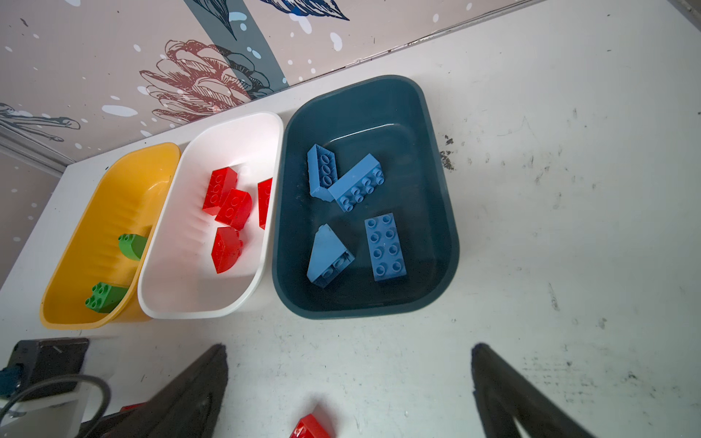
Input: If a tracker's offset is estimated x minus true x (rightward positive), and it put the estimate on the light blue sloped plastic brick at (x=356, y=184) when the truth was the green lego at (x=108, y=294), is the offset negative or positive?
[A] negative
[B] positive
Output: B
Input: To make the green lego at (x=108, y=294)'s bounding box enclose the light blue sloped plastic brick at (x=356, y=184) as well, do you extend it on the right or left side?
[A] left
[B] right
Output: B
